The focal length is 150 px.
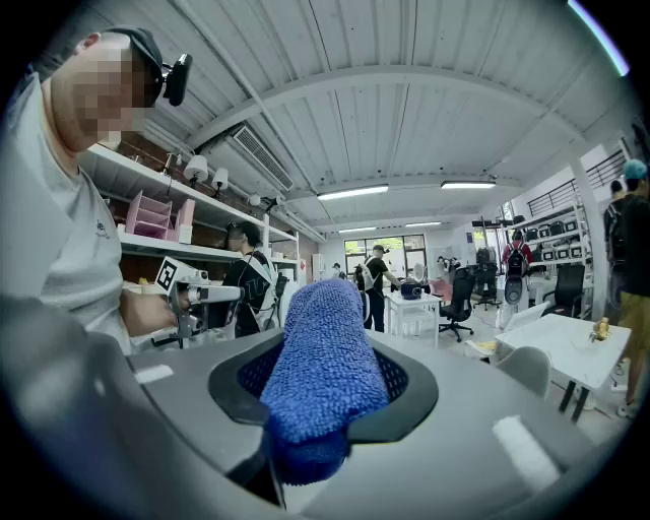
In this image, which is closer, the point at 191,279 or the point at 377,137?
the point at 191,279

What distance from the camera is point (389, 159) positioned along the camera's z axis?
2.100 m

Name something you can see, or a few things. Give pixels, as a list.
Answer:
- chair [527, 367]
- blue cloth [326, 355]

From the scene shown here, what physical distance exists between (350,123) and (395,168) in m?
1.219

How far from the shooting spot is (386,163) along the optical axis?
7.143 feet

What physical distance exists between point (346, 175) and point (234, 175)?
5.977 feet

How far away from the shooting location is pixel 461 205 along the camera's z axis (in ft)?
11.753

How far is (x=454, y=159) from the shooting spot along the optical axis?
1845mm

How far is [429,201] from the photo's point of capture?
3.517 m

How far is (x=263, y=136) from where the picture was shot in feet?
5.123

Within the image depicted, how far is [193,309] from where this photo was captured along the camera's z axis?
9.51 inches

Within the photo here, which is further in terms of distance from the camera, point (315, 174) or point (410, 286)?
point (315, 174)

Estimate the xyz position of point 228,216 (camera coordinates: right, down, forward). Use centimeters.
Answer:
(-101.9, -39.6, 142.5)

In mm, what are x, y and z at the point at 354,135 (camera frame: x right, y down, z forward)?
(379, -1521, 1651)

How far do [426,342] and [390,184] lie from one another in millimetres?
2761

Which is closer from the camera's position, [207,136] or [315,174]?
[207,136]

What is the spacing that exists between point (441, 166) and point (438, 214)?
7.754 feet

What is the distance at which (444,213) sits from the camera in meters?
3.891
